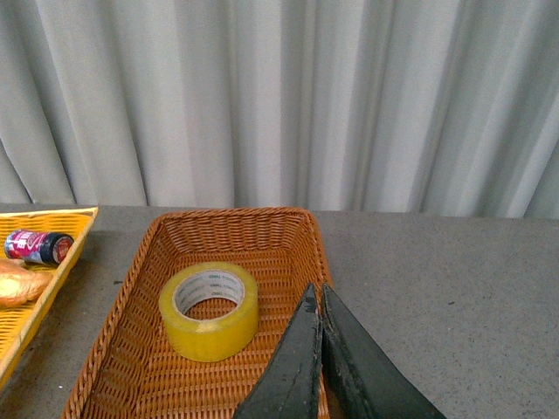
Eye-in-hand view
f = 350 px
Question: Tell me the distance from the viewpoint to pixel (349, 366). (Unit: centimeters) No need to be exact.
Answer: I'd estimate 7cm.

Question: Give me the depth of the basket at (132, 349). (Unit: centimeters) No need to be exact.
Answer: I'd estimate 37cm.

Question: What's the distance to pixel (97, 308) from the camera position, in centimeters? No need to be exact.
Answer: It's 46cm away.

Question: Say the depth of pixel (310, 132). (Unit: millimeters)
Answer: Approximately 647mm.

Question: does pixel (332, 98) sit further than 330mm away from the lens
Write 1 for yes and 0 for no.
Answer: 1

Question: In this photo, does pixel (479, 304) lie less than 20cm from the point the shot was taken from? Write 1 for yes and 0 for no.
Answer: 0

